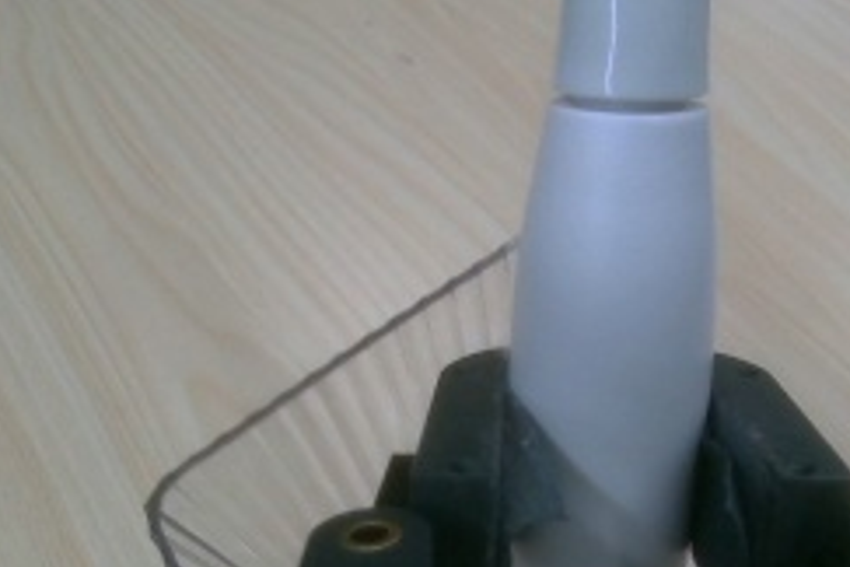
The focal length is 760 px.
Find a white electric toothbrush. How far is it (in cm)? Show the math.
Location: (613, 299)
Endpoints: (512, 359), (711, 361)
Size in the image = sqrt((711 - 512)**2 + (361 - 359)**2) = 199 px
True size ~ 2.3 cm
Depth = focal length * true size / size in the image = 760 * 2.3 / 199 = 8.8 cm
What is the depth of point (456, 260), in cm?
28.6
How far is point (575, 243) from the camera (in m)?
0.08
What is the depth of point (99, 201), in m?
0.30
